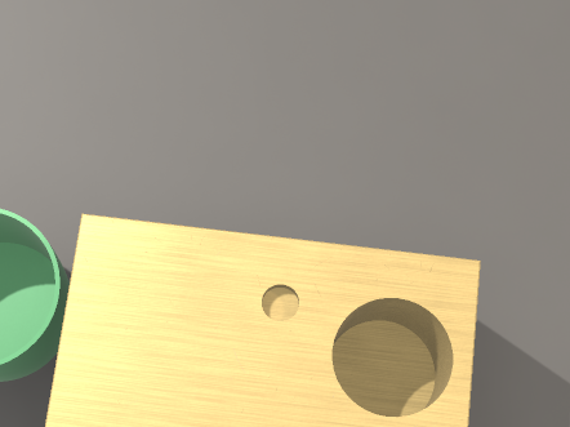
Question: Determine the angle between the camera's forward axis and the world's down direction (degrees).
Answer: around 19°

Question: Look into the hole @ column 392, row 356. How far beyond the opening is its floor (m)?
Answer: around 0.03 metres

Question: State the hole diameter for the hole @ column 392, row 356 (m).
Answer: around 0.04 metres

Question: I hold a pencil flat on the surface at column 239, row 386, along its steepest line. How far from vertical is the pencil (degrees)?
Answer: around 90°

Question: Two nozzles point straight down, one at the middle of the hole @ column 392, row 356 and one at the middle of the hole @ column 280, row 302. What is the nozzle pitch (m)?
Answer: around 0.04 metres

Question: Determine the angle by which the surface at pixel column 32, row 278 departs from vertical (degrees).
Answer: around 90°

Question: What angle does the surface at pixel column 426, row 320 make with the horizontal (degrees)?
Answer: around 90°

